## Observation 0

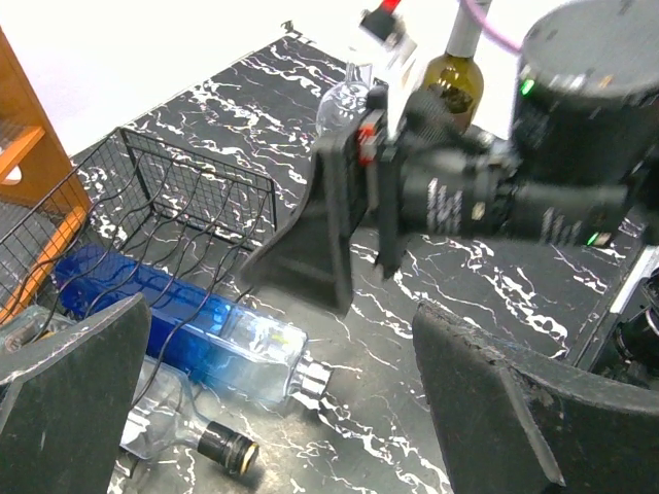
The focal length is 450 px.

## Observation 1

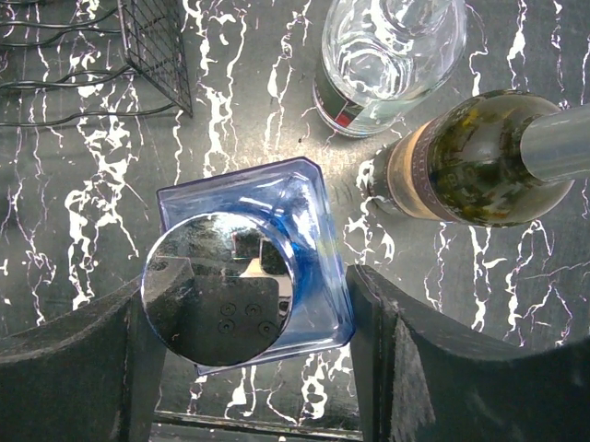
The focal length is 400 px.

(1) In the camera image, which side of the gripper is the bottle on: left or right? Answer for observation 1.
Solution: right
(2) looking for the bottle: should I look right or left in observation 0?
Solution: right
